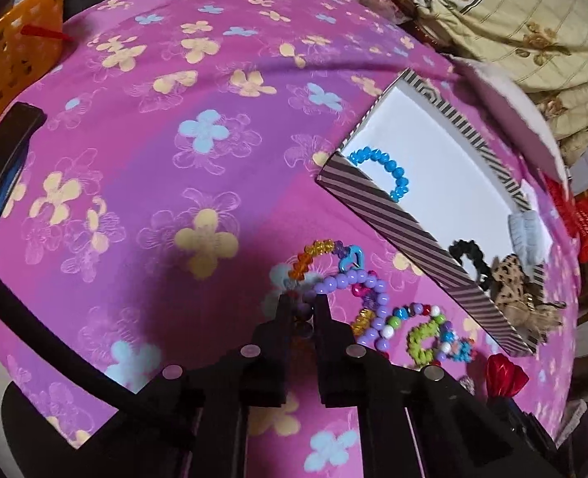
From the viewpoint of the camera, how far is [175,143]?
15.9 centimetres

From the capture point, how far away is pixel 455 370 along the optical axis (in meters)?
0.175

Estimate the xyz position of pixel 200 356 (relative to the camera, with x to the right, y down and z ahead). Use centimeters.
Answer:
(-5.4, 6.6, 12.6)

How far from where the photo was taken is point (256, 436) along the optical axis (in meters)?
0.118

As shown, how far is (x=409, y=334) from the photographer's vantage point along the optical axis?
0.552 ft

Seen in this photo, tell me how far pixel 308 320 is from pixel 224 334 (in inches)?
1.95

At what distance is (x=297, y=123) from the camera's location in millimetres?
199

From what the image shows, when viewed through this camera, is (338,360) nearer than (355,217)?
Yes

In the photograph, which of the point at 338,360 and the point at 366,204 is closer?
the point at 338,360

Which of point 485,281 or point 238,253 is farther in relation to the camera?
point 485,281

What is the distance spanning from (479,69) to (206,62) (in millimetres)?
526

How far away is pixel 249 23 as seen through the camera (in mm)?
240

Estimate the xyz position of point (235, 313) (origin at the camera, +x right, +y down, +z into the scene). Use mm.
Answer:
(-35, 43, 140)

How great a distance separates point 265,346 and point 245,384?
19 mm

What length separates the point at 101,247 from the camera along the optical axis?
0.123 metres

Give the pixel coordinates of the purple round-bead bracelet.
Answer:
(354, 286)

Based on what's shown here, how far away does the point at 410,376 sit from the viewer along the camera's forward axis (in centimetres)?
6.8

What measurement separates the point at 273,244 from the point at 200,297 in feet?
0.186
